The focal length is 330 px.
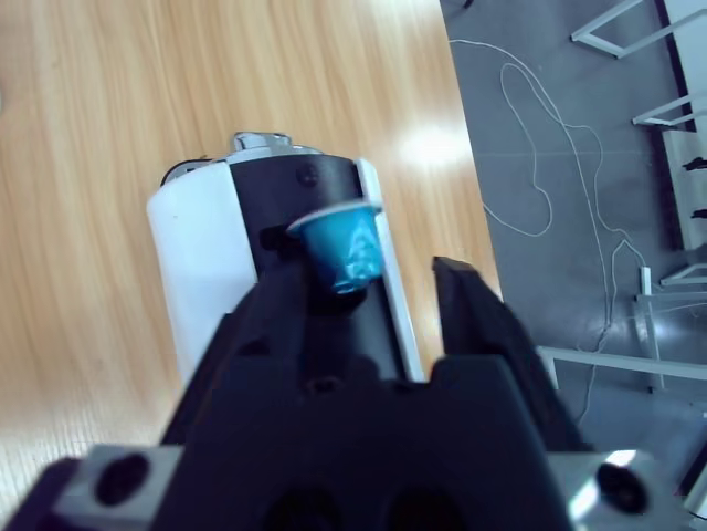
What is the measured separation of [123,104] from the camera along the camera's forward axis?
0.902 feet

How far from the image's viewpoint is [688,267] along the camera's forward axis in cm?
277.3

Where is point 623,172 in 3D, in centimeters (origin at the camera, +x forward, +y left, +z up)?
(247.5, -199.0, 83.0)

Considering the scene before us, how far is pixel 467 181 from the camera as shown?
0.480 meters

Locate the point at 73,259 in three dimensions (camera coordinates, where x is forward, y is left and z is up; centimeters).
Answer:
(25.2, 22.5, 1.7)

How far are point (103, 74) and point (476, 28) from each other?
6.756ft

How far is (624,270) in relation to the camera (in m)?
2.372

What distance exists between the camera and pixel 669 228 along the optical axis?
2.824 m

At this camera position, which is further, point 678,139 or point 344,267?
point 678,139

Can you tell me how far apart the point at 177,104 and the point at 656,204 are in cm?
364.4

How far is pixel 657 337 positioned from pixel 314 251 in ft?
10.825

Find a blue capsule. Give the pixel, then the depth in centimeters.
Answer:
(344, 245), 11.2 centimeters

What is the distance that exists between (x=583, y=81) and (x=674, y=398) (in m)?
2.628

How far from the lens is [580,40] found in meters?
2.265

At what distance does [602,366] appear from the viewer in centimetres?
213.1

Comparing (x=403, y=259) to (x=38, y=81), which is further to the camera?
(x=403, y=259)

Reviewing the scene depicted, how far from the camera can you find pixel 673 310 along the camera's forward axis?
263.1 cm

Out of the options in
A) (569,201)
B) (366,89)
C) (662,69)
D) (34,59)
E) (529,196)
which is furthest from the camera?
(662,69)
